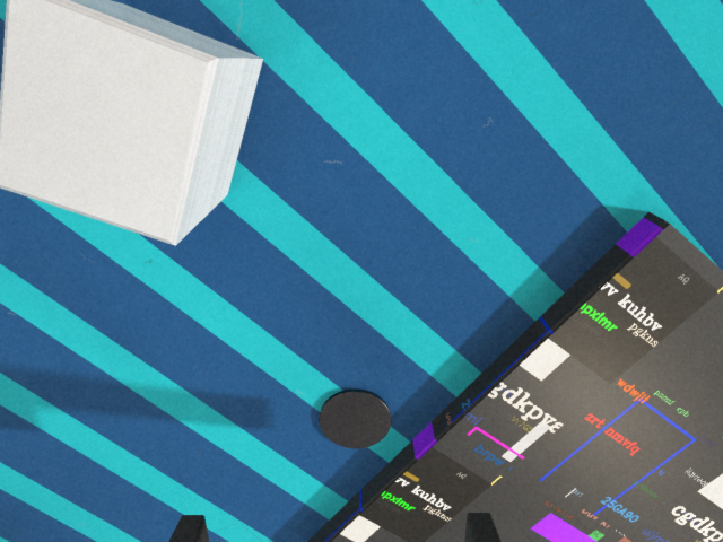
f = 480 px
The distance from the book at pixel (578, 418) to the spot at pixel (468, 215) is 7.9 centimetres.
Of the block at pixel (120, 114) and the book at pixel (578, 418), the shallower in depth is the block.
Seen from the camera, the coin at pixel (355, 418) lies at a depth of 17.1 centimetres.
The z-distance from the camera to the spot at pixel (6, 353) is 16.4 centimetres.
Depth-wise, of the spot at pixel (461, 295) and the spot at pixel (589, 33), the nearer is the spot at pixel (589, 33).
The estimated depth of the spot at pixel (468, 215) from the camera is 14.3 centimetres.
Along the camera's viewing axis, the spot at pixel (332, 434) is 17.4 centimetres out.
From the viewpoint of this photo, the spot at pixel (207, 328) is 15.9 centimetres away.
